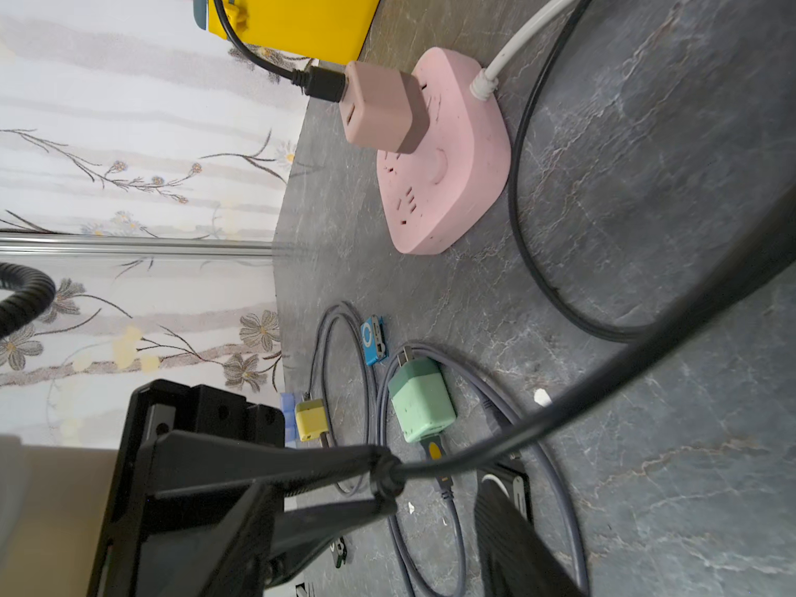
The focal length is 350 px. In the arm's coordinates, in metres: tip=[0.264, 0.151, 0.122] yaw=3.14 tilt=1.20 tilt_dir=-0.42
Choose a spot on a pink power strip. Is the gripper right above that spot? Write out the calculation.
Pink power strip: pixel (441, 185)
Where the gripper would land: (637, 434)
Error right in the image ≈ -0.088 m
Error up in the image ≈ 0.105 m
Image right, in the arm's axes = (cos(yaw), sin(yaw)) = (cos(3.14), sin(3.14)) = (-1.000, 0.002)
Image up, in the arm's axes = (-sin(yaw), cos(yaw)) = (-0.002, -1.000)
Move = error right × image right + error up × image up = -0.088 × (-1.000, 0.002) + 0.105 × (-0.002, -1.000) = (0.088, -0.105) m
Target = tip + move = (0.264, 0.151) + (0.088, -0.105) = (0.352, 0.046) m
Distance to move = √(0.088² + (-0.105)²) = 0.137 m
Lined up (within 0.02 m)? 0.137 ≥ 0.02, so no
